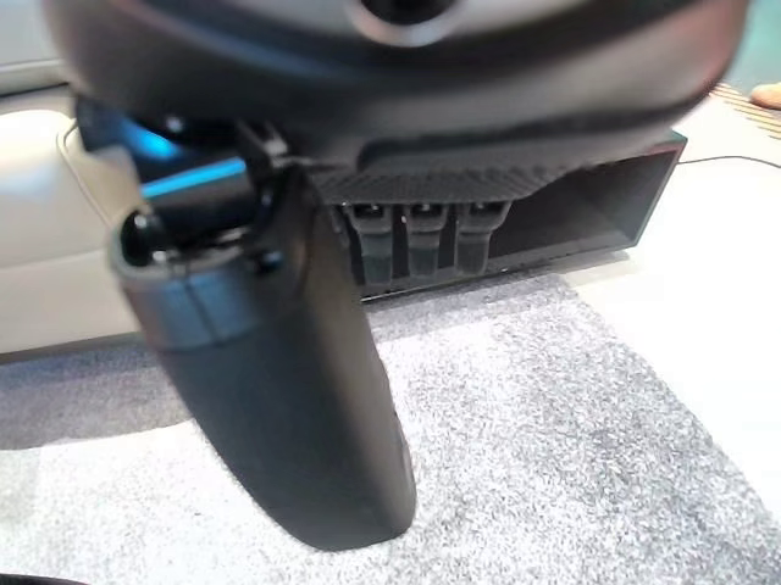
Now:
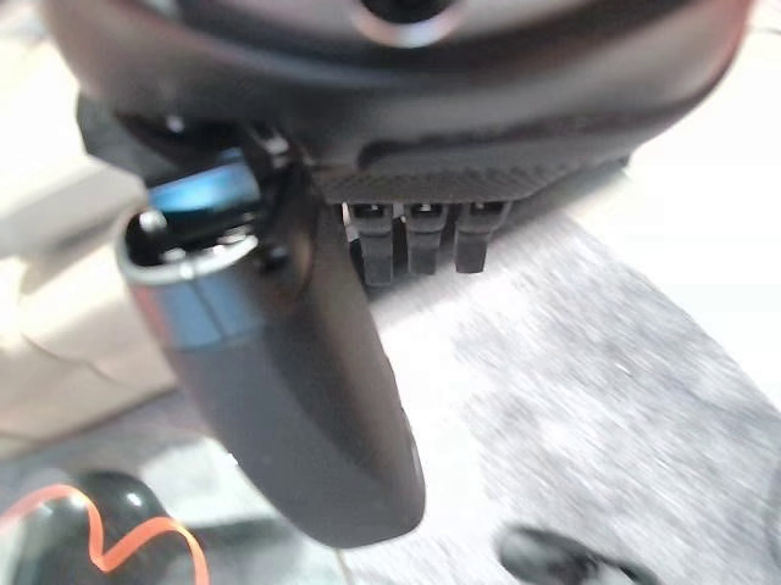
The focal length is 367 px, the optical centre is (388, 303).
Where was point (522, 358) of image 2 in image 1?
[492, 429]
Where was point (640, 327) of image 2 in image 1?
[639, 422]
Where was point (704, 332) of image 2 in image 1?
[714, 445]
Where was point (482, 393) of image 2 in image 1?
[432, 462]
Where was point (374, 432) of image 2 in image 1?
on the gripper
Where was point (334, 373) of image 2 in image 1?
on the gripper
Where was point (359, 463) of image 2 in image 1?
on the gripper
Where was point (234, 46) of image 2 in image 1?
on the gripper
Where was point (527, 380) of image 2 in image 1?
[494, 459]
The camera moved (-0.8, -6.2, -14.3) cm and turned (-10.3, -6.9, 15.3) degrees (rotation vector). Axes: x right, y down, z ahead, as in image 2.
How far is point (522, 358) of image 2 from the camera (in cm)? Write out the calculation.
Match in image 1: (492, 429)
Lens distortion: small
Without the rotation = (492, 429) rotated by (10.3, 6.9, -15.3) degrees = (558, 326)
Disparity in x = 558 - 522 = 36 px
Pixels from centre = 558 - 388 = 170 px
Depth = (focal length * move right - pixels from centre * move ahead) / disparity = (367 * (-0.8) - 170 * (-14.3)) / 36 = (-293.6 - (-2431)) / 36 = 2137.4 / 36 = 59.4 cm
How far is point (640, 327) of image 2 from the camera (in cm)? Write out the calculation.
Match in image 1: (639, 422)
Lens distortion: small
Without the rotation = (639, 422) rotated by (10.3, 6.9, -15.3) degrees = (718, 281)
Disparity in x = 718 - 640 = 78 px
Pixels from centre = 718 - 388 = 330 px
Depth = (focal length * move right - pixels from centre * move ahead) / disparity = (367 * (-0.8) - 330 * (-14.3)) / 78 = (-293.6 - (-4719)) / 78 = 4425.4 / 78 = 56.7 cm
